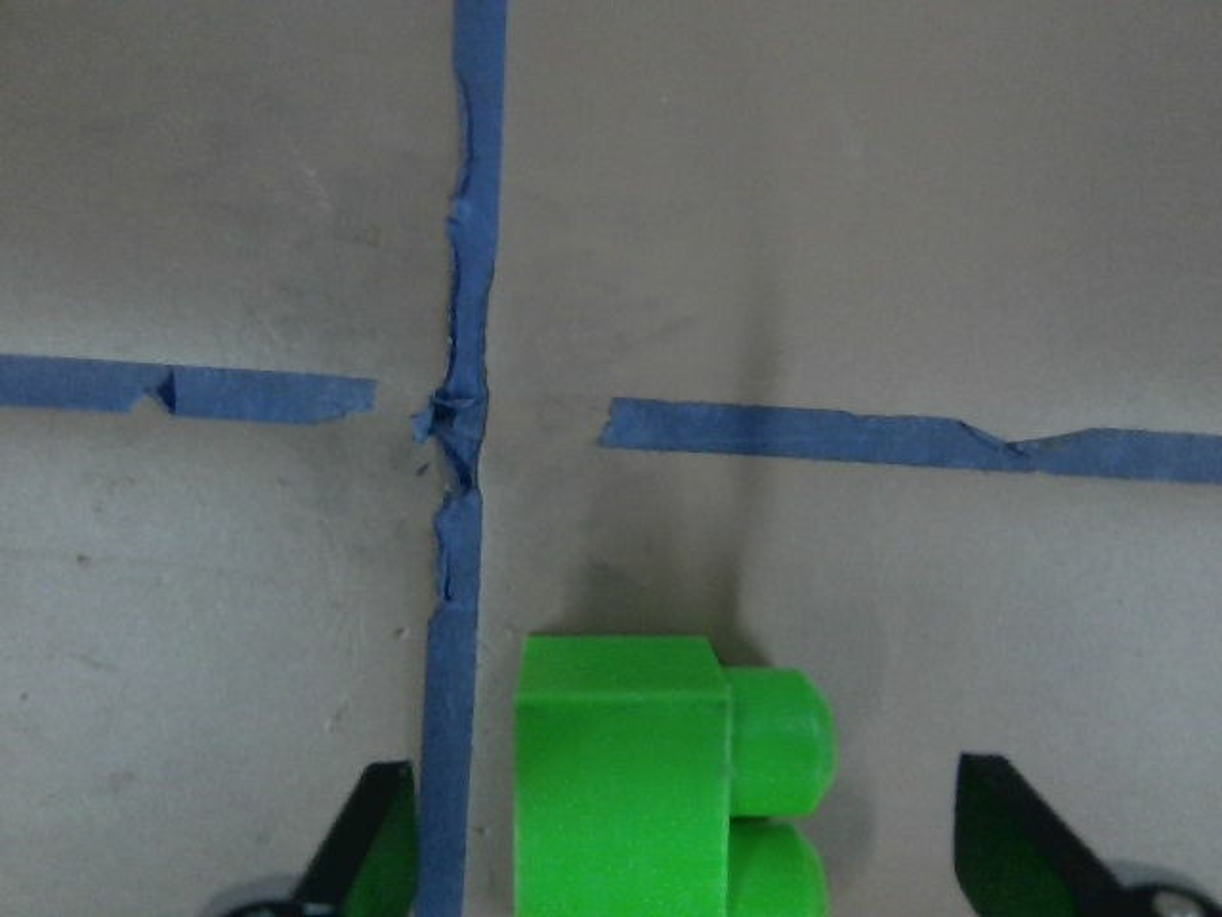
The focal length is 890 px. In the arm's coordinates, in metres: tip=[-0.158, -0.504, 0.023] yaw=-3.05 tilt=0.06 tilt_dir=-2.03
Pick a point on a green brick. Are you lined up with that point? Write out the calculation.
Green brick: pixel (638, 772)
Spot straight below the gripper: (680, 778)
Gap right in the image: about -0.008 m
Gap up in the image: about 0.004 m
Image right, in the arm's axes = (cos(yaw), sin(yaw)) = (cos(-3.05), sin(-3.05)) = (-0.996, -0.091)
Image up, in the arm's axes = (-sin(yaw), cos(yaw)) = (0.091, -0.996)
Move = gap right * image right + gap up * image up = -0.008 * (-0.996, -0.091) + 0.004 * (0.091, -0.996) = (0.008, -0.003) m
Target = tip + move = (-0.158, -0.504) + (0.008, -0.003) = (-0.150, -0.507) m
Distance to move = sqrt(0.008^2 + (-0.003)^2) = 0.009 m
Lined up (within 0.02 m)? 0.009 < 0.02, so yes
